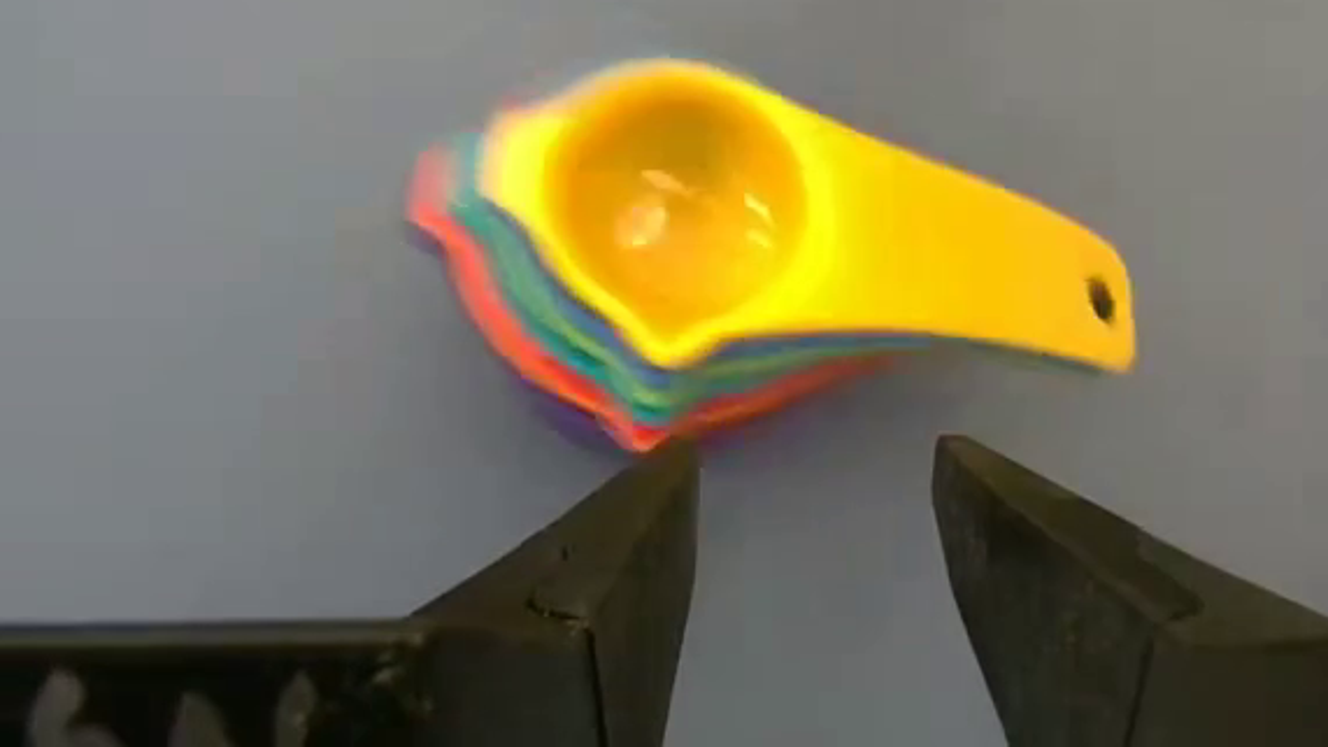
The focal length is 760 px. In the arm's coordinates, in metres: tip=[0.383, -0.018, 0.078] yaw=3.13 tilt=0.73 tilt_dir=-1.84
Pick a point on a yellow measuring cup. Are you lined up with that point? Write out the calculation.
Yellow measuring cup: pixel (731, 222)
Going straight down, the gripper lands at: (717, 526)
Offset right in the image ≈ -0.010 m
Offset up in the image ≈ 0.049 m
Image right, in the arm's axes = (cos(yaw), sin(yaw)) = (cos(3.13), sin(3.13)) = (-1.000, 0.012)
Image up, in the arm's axes = (-sin(yaw), cos(yaw)) = (-0.012, -1.000)
Move = offset right · image right + offset up · image up = -0.010 · (-1.000, 0.012) + 0.049 · (-0.012, -1.000) = (0.009, -0.049) m
Target = tip + move = (0.383, -0.018) + (0.009, -0.049) = (0.392, -0.067) m
Length of the move = √(0.009² + (-0.049)²) = 0.050 m
Lined up (within 0.02 m)? 0.050 ≥ 0.02, so no
